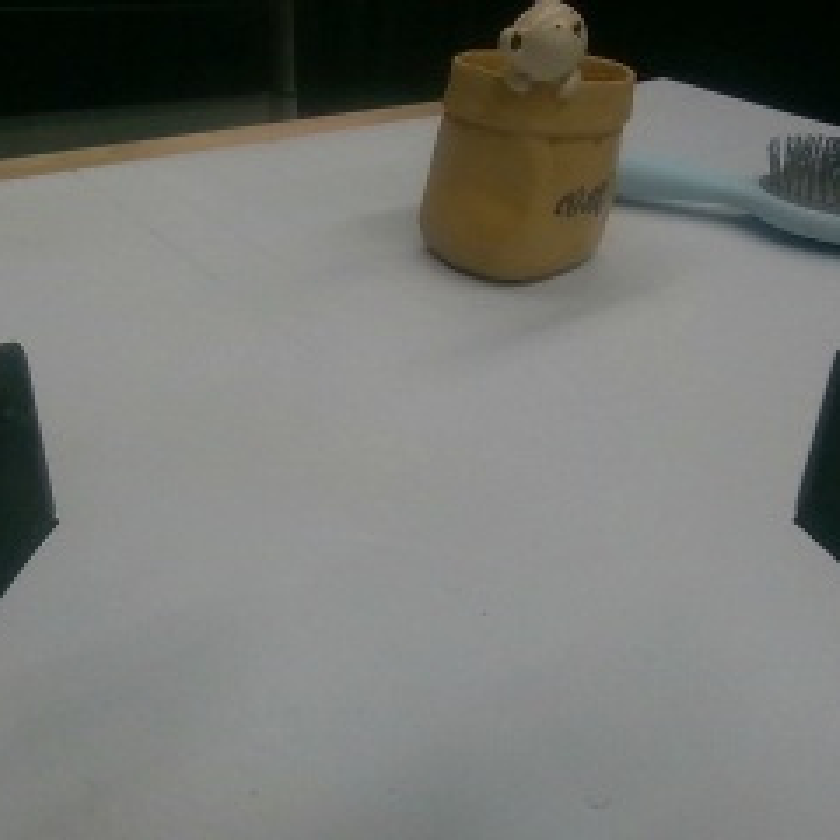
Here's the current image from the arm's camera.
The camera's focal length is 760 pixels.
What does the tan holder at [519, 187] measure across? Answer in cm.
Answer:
7.1 centimeters
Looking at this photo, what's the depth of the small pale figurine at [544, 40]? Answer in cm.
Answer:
25.5 centimeters
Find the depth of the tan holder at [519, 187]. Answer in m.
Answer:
0.288 meters
